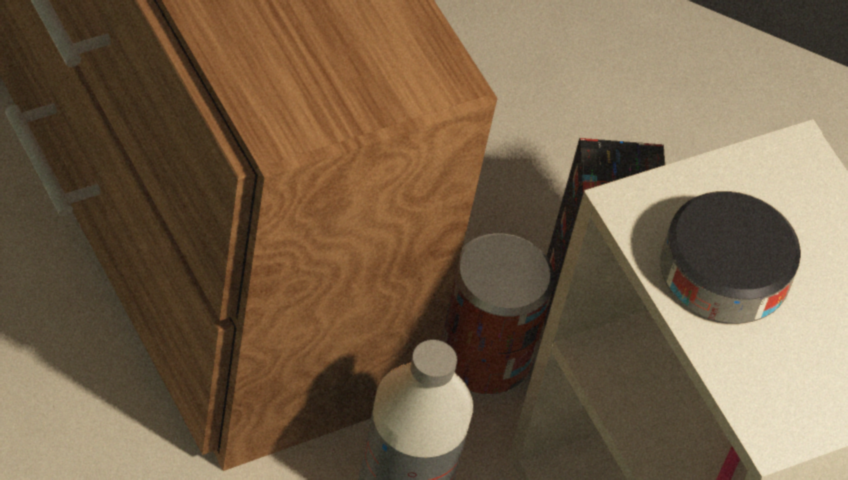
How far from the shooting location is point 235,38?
186.7 centimetres

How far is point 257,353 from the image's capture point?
6.449 feet

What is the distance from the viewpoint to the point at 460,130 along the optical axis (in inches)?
73.50

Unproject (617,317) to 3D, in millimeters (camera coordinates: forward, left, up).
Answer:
(1990, -134, -54)

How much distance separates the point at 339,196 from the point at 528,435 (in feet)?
0.985

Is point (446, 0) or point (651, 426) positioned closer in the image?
point (651, 426)

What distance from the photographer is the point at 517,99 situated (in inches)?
91.42

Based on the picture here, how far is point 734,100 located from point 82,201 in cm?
55.6

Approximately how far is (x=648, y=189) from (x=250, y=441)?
1.231 feet

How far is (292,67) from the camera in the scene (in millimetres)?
1859

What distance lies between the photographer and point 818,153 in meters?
1.905

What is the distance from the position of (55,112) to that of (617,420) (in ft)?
1.640

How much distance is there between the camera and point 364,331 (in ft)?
6.602

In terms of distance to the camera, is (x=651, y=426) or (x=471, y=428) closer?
(x=651, y=426)

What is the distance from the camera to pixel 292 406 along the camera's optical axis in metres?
2.047

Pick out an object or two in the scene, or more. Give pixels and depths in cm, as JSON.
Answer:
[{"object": "bottle", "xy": [419, 419], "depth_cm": 195.6}]

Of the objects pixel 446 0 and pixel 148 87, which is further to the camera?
pixel 446 0

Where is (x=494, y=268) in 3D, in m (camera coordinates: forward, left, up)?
(2.077, -0.051, -0.021)
